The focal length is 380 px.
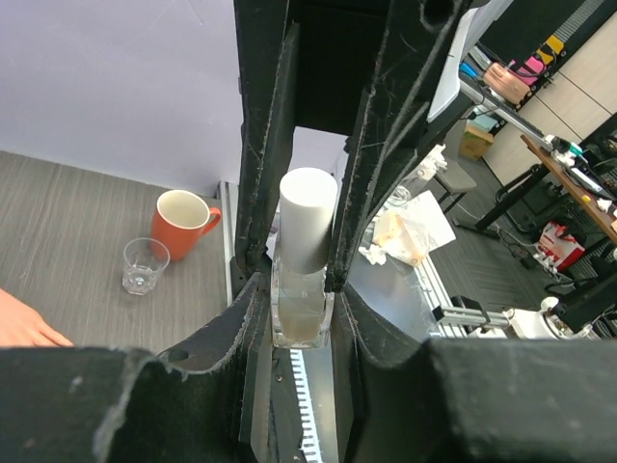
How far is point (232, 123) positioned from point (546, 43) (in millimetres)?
4486

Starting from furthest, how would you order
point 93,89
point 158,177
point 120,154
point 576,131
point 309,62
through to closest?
point 576,131
point 158,177
point 120,154
point 93,89
point 309,62

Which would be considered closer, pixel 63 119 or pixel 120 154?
pixel 63 119

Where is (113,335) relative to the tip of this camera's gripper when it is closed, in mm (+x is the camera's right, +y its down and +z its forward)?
(-269, 123, 372)

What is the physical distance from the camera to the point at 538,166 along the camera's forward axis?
3.120 m

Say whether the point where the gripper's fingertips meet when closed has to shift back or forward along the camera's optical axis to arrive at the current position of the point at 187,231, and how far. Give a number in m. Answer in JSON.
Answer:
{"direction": "forward", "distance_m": 0.432}

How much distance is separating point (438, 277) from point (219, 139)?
64.5 centimetres

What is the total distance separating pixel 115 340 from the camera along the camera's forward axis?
20.38 inches

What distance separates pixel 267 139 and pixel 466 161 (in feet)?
15.030

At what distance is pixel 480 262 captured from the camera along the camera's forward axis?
2904 mm

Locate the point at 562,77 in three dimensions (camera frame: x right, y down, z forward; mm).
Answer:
(2621, -1612, 3874)

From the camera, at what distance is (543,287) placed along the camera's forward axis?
316.7 cm

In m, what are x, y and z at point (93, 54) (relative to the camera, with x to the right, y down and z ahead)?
(-0.336, -0.279, 0.584)

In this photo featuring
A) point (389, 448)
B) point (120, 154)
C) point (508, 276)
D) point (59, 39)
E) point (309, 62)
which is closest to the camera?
point (389, 448)

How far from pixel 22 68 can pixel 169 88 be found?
21.2 centimetres

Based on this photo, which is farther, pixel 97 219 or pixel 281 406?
pixel 97 219

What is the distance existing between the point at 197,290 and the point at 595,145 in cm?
398.5

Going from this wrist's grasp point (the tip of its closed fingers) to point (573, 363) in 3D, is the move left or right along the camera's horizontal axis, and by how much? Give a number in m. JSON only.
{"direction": "right", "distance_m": 0.026}

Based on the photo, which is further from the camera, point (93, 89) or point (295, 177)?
point (93, 89)

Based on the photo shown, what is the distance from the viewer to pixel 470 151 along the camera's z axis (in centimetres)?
434.5

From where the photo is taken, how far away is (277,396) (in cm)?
57.5

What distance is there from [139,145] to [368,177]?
0.709m

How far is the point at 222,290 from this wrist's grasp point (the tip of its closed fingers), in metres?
0.535

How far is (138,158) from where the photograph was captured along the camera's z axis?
72.7 cm

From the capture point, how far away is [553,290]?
3249mm

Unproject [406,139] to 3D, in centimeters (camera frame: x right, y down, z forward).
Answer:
(3.8, -3.6, 14.6)

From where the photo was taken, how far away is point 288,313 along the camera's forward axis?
125 mm
